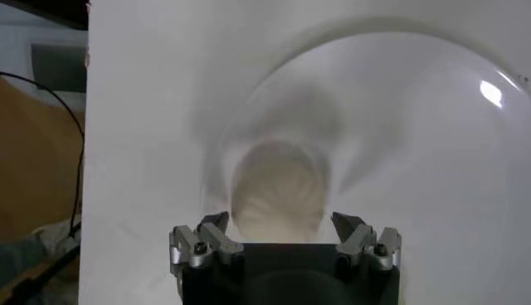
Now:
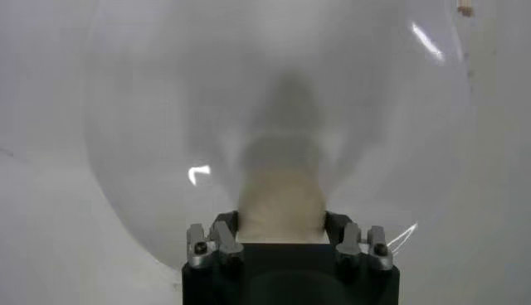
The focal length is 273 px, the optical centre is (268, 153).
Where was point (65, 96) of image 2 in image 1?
[183, 183]
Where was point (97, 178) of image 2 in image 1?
hidden
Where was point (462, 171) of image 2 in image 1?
out of view
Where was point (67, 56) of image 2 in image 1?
[189, 150]
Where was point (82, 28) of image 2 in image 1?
[206, 127]
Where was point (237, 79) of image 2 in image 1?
[338, 181]
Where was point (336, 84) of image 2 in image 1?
[431, 191]
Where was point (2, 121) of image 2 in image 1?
[128, 200]
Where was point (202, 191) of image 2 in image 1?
hidden
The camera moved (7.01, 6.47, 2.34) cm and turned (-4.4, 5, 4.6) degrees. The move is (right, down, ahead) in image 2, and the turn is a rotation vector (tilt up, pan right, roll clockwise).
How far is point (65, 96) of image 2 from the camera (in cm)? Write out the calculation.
Same point in image 1: (183, 183)
Lens distortion: small
Corrected for the turn = (183, 183) rotated by (4.4, -5, -4.6) degrees = (159, 170)
Disparity in x = 159 - 65 = 94 px
Pixels from centre = 159 - 268 = -109 px
Depth = (focal length · move right - pixels from centre · move ahead) / disparity = (273 · 7.01 - (-109) · 2.34) / 94 = (1913.73 - (-255.06)) / 94 = 2168.79 / 94 = 23.1 cm
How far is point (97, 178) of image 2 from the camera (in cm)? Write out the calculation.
Same point in image 1: hidden, so can't triangulate
Estimated depth ≈ 22.1 cm
